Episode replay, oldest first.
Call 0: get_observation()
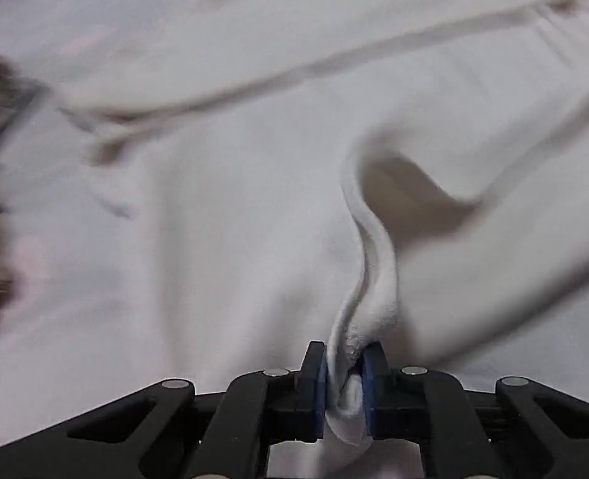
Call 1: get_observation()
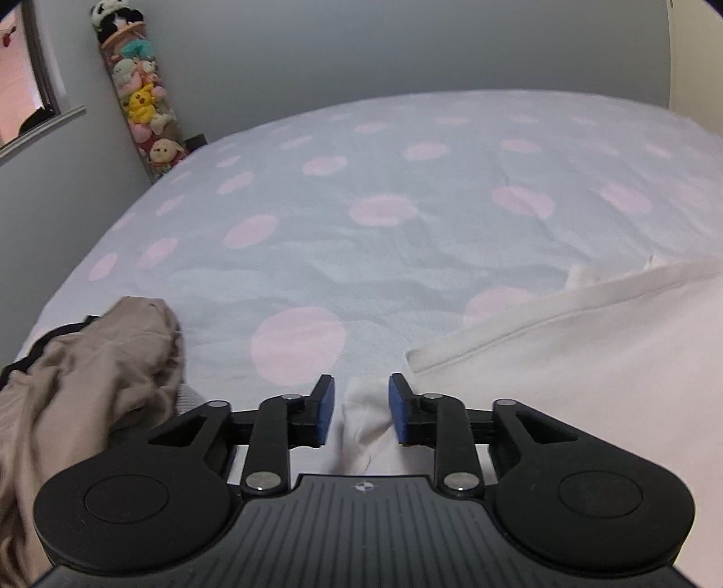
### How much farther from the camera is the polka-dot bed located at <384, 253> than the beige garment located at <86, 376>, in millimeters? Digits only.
146

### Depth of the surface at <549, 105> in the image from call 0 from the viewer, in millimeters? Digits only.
246

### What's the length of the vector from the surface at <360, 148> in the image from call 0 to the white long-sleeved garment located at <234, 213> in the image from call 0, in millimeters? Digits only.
78

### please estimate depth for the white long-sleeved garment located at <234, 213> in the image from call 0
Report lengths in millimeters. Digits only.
246

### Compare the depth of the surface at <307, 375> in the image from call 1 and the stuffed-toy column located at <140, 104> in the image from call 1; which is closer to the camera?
surface at <307, 375> in the image from call 1

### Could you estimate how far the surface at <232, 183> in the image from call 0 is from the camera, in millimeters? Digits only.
260

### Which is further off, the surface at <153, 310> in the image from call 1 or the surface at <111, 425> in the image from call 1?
surface at <153, 310> in the image from call 1

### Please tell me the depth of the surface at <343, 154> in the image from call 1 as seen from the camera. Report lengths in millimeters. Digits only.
491

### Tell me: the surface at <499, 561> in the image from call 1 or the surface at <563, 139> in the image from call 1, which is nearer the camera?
surface at <499, 561> in the image from call 1

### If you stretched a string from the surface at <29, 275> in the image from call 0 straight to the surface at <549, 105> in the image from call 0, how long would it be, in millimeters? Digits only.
344

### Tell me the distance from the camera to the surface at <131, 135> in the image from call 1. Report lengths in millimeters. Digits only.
1362

